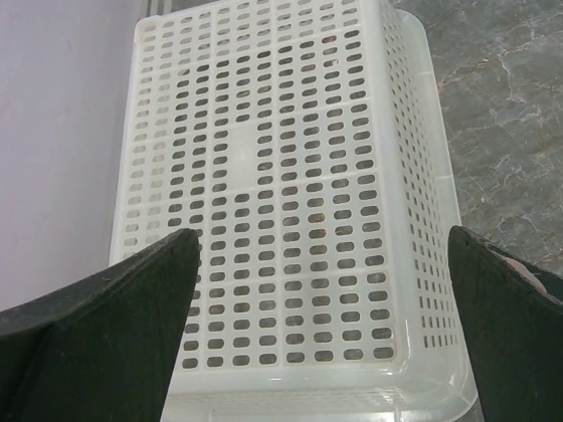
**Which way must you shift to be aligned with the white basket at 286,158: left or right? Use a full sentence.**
To reach the white basket at 286,158, the hand has to go left.

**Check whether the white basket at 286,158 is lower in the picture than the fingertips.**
No.

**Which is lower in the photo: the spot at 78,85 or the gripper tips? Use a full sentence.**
The gripper tips are lower in the photo.

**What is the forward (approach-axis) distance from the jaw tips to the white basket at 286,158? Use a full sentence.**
Projected onto the approach axis, the distance from the fingertips to the white basket at 286,158 comes to 10.4 centimeters.

